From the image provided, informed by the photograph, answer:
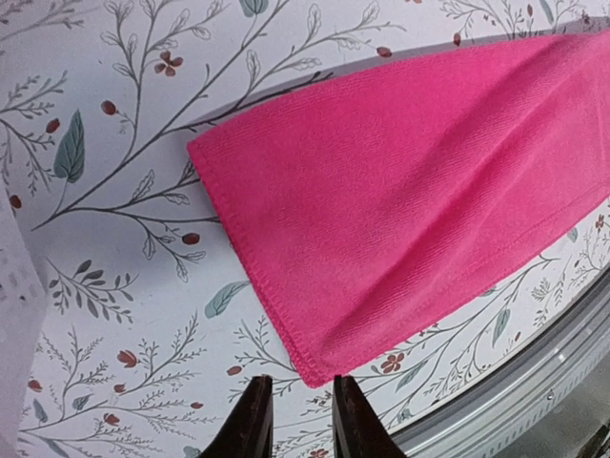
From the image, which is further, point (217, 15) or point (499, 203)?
point (499, 203)

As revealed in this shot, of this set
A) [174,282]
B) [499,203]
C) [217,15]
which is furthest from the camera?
[499,203]

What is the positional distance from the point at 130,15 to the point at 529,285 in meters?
0.301

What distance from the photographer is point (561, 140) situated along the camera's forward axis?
178 millimetres

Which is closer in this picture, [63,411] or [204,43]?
[204,43]

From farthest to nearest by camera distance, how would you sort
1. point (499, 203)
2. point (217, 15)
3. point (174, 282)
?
1. point (499, 203)
2. point (174, 282)
3. point (217, 15)

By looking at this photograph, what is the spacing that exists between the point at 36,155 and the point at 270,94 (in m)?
0.116

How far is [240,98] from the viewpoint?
0.438ft

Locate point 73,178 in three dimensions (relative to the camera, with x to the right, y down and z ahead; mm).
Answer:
(-106, -21, 125)

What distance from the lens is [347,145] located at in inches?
5.69

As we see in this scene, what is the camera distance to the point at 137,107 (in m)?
0.124

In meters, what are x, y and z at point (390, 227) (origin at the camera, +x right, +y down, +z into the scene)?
(0.044, 0.002, 0.157)

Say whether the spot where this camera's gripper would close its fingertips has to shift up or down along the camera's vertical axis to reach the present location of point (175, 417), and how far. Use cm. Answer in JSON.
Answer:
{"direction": "down", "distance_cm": 6.6}

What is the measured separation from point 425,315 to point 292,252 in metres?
0.092

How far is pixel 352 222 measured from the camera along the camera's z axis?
15.3 cm

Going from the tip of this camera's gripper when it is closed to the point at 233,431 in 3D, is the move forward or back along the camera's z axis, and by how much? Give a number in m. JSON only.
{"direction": "back", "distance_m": 0.031}

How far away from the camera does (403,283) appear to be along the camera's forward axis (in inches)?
6.60

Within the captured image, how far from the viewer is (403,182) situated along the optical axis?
0.154 meters

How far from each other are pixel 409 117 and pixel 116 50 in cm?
14.2

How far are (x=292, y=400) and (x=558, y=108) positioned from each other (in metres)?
0.262

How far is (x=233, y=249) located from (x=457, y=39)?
16.4 cm

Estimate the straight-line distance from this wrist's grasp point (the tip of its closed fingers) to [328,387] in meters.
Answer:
0.100

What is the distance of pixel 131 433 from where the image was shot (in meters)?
0.162

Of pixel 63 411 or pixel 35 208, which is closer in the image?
pixel 35 208

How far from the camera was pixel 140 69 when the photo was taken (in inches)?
4.74

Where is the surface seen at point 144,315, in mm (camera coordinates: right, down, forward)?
(-80, 46, 147)

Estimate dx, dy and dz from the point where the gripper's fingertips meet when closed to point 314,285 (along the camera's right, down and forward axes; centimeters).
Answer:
(0.6, -2.2, 6.4)
